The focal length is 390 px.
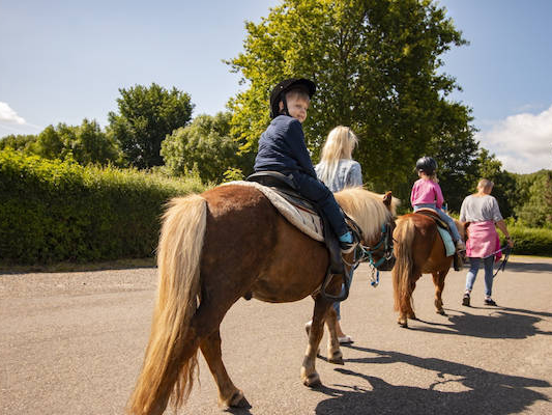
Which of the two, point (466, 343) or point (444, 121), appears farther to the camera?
point (444, 121)

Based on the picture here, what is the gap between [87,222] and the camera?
1093cm

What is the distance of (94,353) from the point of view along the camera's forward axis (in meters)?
4.02

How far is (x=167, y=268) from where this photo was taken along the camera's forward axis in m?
2.31

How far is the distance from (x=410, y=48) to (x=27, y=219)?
50.4ft

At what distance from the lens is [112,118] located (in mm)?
45092

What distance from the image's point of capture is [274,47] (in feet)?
58.0

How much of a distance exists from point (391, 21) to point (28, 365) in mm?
17577

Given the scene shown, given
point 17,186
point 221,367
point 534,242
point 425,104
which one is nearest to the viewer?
point 221,367

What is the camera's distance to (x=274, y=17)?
1795 centimetres

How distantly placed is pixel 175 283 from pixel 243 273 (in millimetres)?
439

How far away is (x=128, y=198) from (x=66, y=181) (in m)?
1.89

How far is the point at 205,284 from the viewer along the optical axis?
2.33 metres

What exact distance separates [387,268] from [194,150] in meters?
35.4

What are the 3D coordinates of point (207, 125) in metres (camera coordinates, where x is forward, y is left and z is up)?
(41.17, 7.27, 8.77)

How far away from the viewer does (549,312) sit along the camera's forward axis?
690cm

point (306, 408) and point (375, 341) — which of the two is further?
point (375, 341)

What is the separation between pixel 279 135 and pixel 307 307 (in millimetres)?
4297

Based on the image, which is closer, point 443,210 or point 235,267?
point 235,267

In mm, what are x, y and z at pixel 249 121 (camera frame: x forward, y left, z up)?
(18810, 1307, 4165)

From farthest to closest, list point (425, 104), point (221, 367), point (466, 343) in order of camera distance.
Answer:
point (425, 104) > point (466, 343) > point (221, 367)

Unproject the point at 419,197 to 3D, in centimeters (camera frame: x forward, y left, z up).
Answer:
(652, -244, 17)

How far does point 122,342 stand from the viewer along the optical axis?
14.4ft
